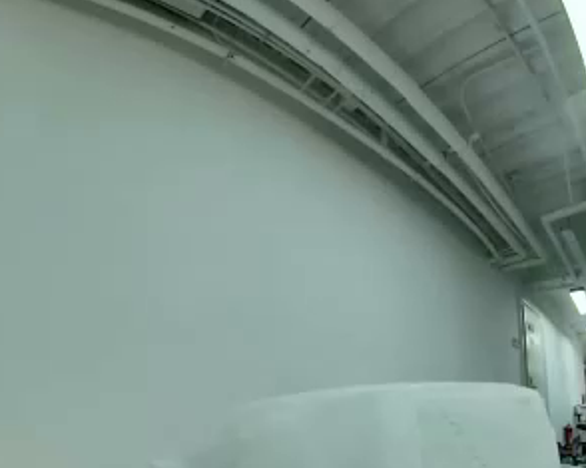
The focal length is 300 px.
From where the picture was taken, the surface at x=222, y=92 is about 1.49 m away.
In camera coordinates, the surface at x=385, y=130 has a depth of 1.83 m.
In this image, the depth of the surface at x=331, y=98 is roughly 1.70 m.
The range from the camera to the surface at x=363, y=239 is 1.65 m.
The surface at x=555, y=164 appears at a camera distance of 1.88 m.
As the crow flies, the surface at x=222, y=92 to the surface at x=495, y=184 is 1.74 m.
The surface at x=262, y=299 lies at roughly 1.20 m from the camera.
As far as I can tell, the surface at x=495, y=184 is 1.81 m from the camera.
